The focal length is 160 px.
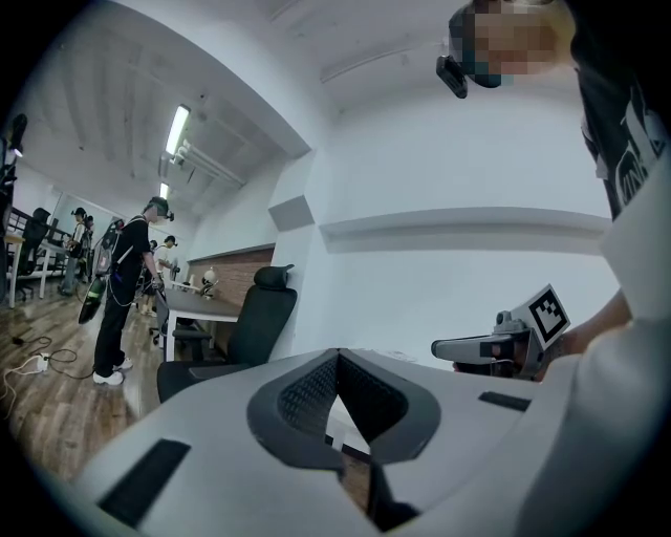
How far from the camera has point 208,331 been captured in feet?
6.53

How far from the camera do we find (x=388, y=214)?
80.8 centimetres

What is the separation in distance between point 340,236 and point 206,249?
3192 millimetres

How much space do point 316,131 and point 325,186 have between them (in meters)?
0.59

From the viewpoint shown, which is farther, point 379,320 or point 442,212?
point 379,320

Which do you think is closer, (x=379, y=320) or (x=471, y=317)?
(x=471, y=317)

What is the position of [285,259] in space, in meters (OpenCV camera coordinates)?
(-0.364, -0.067, 1.113)

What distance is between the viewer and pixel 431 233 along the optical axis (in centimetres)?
80.1

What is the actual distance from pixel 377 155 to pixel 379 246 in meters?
0.67

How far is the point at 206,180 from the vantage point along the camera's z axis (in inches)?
106.99

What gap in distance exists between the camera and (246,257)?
1832 millimetres

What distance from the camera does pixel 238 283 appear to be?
180.9cm

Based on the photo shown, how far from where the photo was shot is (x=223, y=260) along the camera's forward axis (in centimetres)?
223.7

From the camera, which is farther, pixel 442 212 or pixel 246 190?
pixel 246 190

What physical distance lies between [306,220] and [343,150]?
2.431 ft

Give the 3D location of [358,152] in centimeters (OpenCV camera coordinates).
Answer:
(17.3, -91.7, 107.8)

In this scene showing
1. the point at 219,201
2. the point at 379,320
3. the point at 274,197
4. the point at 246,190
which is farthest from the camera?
the point at 219,201

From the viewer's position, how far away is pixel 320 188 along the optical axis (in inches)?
42.67

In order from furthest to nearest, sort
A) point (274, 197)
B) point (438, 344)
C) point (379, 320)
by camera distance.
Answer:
1. point (274, 197)
2. point (379, 320)
3. point (438, 344)

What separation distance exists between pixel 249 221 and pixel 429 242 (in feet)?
6.48

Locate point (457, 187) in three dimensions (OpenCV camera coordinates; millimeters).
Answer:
(617, -416, 636)

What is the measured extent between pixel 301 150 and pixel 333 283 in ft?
3.71

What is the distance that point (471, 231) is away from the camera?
68.2 cm
